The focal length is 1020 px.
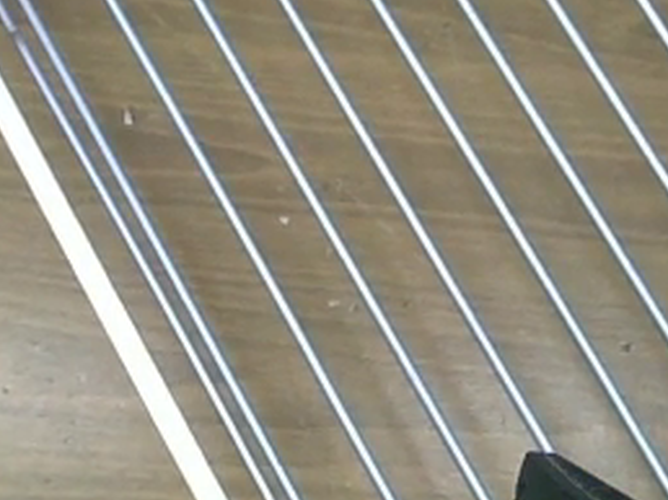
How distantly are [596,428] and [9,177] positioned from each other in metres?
0.215

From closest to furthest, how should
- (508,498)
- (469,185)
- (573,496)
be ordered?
(573,496) < (508,498) < (469,185)

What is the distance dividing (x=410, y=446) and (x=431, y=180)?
3.57 inches

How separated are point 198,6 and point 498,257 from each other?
5.35 inches

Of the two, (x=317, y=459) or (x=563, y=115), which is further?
(x=563, y=115)

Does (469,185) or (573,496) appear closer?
(573,496)

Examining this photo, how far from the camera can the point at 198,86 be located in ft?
1.174

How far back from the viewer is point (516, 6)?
0.368 meters

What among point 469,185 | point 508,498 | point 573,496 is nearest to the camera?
point 573,496

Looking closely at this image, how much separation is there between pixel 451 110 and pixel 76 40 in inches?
5.25

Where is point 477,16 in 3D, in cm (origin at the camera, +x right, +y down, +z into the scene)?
(4.9, -8.0, 36.5)

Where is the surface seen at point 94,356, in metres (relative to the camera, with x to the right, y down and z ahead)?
(-0.080, 0.036, 0.334)

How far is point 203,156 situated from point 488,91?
100 mm

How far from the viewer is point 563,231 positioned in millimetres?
350

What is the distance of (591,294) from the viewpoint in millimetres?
345

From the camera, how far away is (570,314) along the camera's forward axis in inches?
13.41

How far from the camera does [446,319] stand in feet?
1.119

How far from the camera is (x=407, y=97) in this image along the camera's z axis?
1.179ft

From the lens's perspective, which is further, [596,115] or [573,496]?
[596,115]

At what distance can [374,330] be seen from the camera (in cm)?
33.9

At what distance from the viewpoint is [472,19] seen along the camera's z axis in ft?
1.197

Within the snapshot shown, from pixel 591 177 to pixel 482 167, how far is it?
37 millimetres

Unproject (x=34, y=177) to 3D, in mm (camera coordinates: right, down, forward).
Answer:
(-73, -18, 248)
